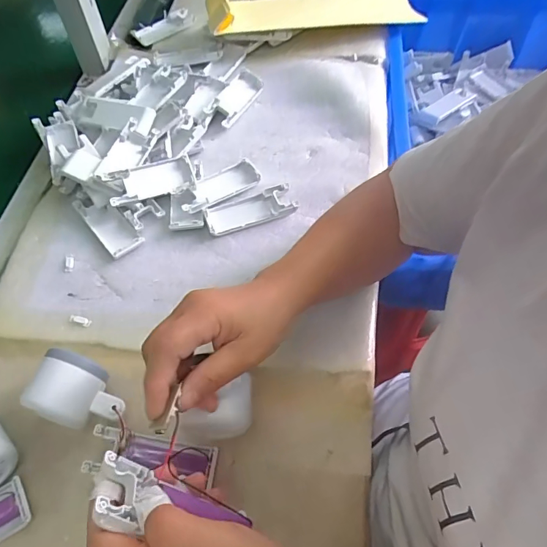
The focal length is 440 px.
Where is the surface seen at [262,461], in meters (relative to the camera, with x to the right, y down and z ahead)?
(-0.010, 0.158, 0.358)

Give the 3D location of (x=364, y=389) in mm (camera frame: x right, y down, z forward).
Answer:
(80, 105, 397)

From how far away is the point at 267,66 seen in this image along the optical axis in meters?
0.65

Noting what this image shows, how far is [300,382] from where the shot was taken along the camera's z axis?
38.6 centimetres

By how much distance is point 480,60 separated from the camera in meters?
0.85

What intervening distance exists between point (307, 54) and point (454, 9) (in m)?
0.34

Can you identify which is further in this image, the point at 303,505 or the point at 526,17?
the point at 526,17

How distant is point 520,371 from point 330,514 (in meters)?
0.20

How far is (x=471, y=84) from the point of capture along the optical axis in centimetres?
81.7

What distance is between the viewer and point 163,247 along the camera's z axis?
0.48 metres

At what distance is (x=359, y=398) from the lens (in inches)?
15.40

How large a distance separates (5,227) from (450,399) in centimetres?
49.8

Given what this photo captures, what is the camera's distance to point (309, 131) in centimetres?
57.5

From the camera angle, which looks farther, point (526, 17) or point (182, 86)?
point (526, 17)

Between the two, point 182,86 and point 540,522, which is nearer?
point 540,522

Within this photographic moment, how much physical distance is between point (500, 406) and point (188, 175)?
16.30 inches

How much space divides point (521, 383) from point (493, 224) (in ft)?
0.30

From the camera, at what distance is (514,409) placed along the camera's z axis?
0.742 ft

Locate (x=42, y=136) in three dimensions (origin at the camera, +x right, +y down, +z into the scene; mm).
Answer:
(-302, -177, 555)

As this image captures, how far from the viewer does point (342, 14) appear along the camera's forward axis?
763 millimetres

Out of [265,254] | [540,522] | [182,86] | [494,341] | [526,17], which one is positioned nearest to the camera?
[540,522]

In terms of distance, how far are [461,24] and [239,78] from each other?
1.504 ft

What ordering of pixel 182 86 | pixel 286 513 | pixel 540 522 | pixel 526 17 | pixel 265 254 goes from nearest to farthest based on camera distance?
pixel 540 522, pixel 286 513, pixel 265 254, pixel 182 86, pixel 526 17
